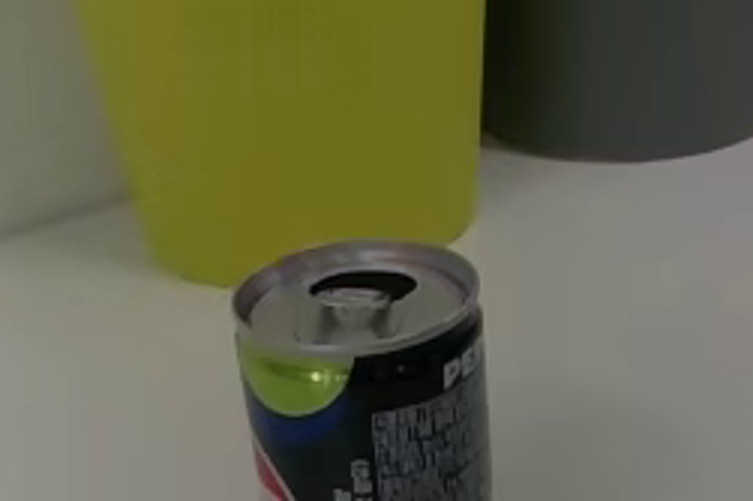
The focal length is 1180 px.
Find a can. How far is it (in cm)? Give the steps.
Location: (367, 400)
Opposite edges: (262, 496), (486, 477)
Apparent size = sqrt((486 - 262)**2 + (496 - 477)**2) = 225 px
True size ~ 4.9 cm
Depth = focal length * true size / apparent size = 1180 * 4.9 / 225 = 25.7 cm
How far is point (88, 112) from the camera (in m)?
0.603
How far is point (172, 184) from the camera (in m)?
0.502
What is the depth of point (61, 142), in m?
0.601
